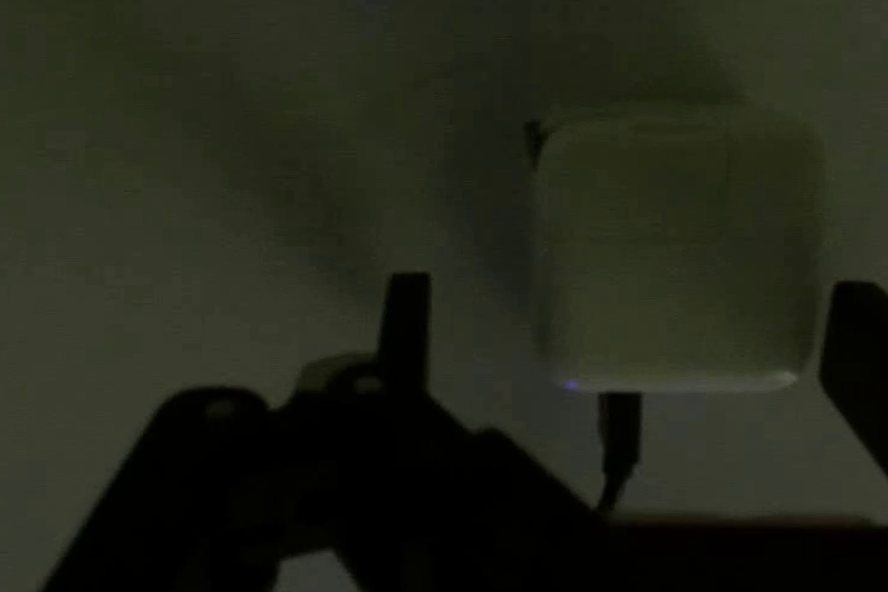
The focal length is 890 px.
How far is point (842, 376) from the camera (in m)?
0.159
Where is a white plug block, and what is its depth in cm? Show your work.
Position in the image: (681, 185)
Opposite edges: (536, 248), (818, 248)
Apparent size = 818 − 536 = 282 px
Physical size ≈ 4.3 cm
Distance from the camera = focal length × physical size / apparent size = 890 × 4.3 / 282 = 13.6 cm
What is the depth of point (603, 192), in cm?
13.4
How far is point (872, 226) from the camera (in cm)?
16.7
